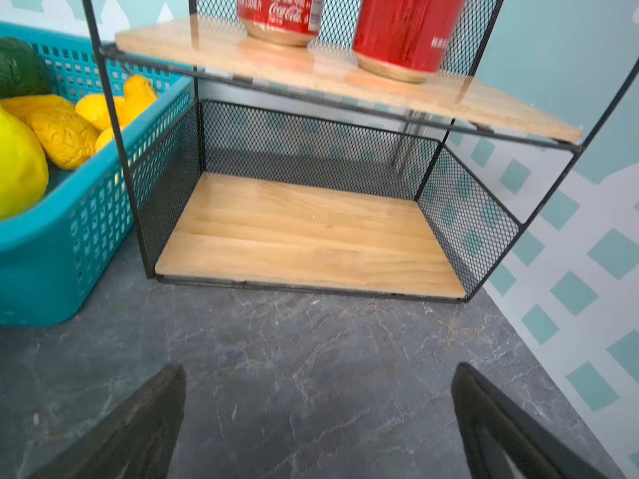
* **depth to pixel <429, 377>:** 220 mm
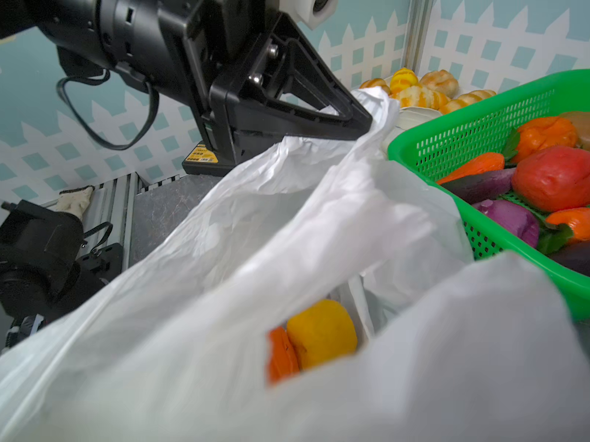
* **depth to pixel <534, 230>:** 267 mm
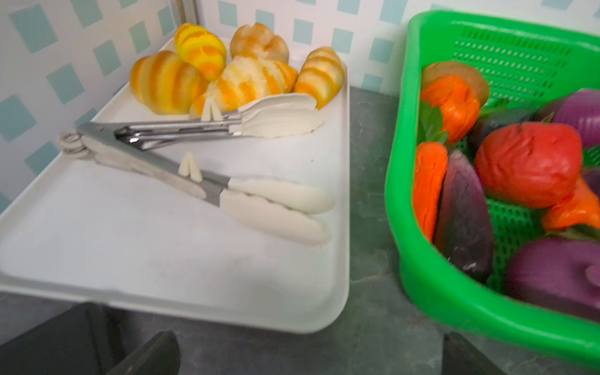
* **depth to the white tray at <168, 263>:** 207 mm
